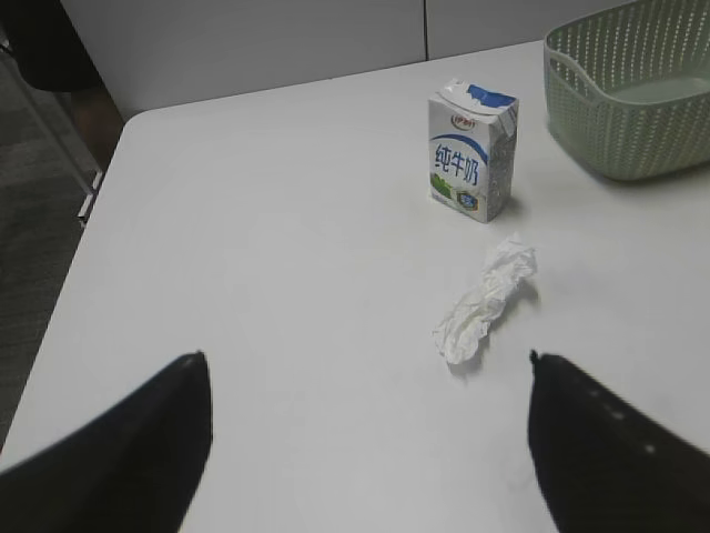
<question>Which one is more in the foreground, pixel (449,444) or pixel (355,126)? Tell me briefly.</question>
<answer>That's pixel (449,444).</answer>
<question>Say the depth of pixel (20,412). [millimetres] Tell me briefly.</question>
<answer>I'd say 408 millimeters.</answer>
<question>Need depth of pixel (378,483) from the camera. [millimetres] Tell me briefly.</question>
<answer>The camera is 332 millimeters from pixel (378,483).</answer>
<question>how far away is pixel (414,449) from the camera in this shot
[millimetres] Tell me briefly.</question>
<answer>Depth: 343 millimeters.</answer>
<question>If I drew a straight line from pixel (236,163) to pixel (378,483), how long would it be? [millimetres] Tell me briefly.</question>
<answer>372 millimeters or so.</answer>
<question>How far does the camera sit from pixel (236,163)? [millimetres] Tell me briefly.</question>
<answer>Estimated at 586 millimeters.</answer>
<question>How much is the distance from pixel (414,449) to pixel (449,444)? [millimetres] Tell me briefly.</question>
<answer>~22 millimeters</answer>
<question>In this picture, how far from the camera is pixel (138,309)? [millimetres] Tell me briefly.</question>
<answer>It's roughly 462 millimeters from the lens.</answer>
